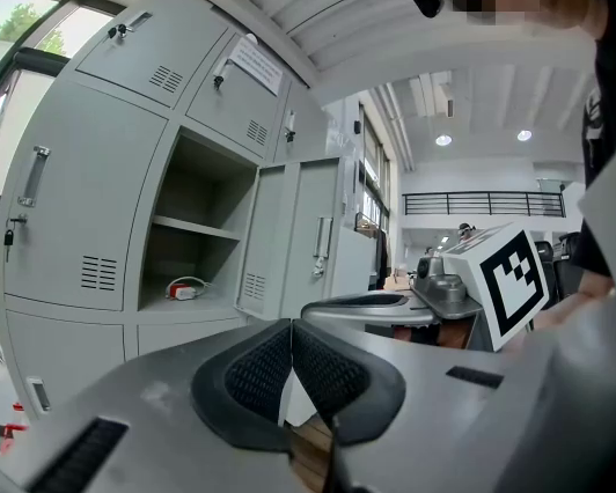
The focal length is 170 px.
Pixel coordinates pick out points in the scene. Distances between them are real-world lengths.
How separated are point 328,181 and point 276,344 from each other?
14.81 inches

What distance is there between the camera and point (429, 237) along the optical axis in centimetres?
585.6

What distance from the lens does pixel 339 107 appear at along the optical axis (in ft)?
6.153

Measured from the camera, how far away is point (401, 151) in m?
5.527

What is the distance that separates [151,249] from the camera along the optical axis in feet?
1.767

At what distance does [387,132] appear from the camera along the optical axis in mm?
4546

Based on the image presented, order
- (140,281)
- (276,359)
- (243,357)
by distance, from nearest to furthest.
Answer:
(243,357), (276,359), (140,281)

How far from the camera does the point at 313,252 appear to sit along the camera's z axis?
389 millimetres

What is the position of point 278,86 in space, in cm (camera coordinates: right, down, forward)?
(-9.3, -58.8, 48.8)

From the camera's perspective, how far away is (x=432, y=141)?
16.271 ft

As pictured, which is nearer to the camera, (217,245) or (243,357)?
(243,357)

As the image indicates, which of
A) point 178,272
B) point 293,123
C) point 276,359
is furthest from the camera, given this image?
point 178,272

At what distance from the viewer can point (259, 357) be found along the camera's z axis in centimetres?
7.5

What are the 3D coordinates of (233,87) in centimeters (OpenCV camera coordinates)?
(-20.3, -45.9, 35.8)

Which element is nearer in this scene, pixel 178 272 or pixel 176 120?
pixel 176 120

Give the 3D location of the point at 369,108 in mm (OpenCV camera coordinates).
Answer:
(1706, -3538, 3699)

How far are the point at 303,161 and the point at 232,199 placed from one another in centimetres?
31.6

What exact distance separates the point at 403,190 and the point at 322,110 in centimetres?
682.7

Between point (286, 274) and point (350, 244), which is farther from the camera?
point (350, 244)

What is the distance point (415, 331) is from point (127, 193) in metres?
0.456

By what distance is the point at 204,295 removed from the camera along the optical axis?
484mm

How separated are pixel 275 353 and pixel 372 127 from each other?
5985 mm

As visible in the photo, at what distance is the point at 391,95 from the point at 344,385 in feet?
18.138
